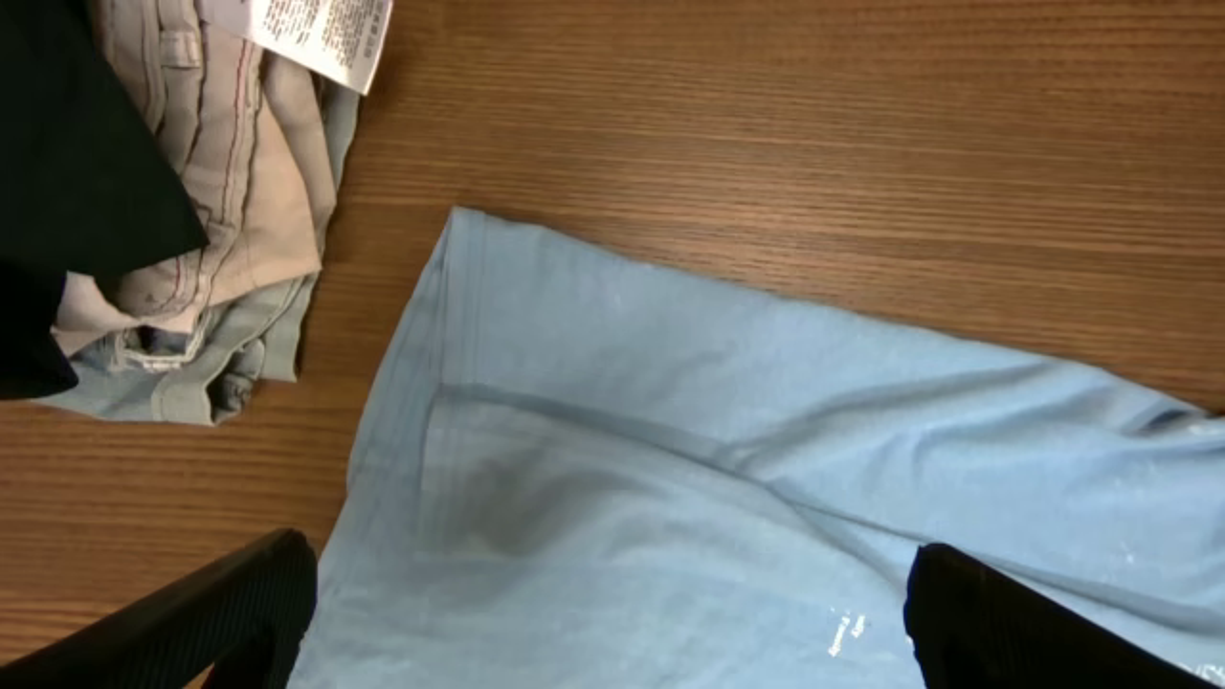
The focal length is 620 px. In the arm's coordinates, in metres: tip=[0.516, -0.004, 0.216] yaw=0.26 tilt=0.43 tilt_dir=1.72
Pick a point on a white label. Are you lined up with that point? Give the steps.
White label: at (326, 31)
Going straight down, the gripper lands at: (590, 402)
Gap right in the image ≈ -0.102 m
Gap up in the image ≈ 0.147 m
Image right, in the arm's axes = (cos(yaw), sin(yaw)) = (cos(0.26), sin(0.26)) = (0.966, 0.257)
Image up, in the arm's axes = (-sin(yaw), cos(yaw)) = (-0.257, 0.966)
Move = gap right × image right + gap up × image up = -0.102 × (0.966, 0.257) + 0.147 × (-0.257, 0.966) = (-0.136, 0.116) m
Target = tip + move = (0.516, -0.004) + (-0.136, 0.116) = (0.380, 0.112) m
Distance to move = √((-0.136)² + 0.116²) = 0.179 m
Lined up (within 0.02 m)? 0.179 ≥ 0.02, so no
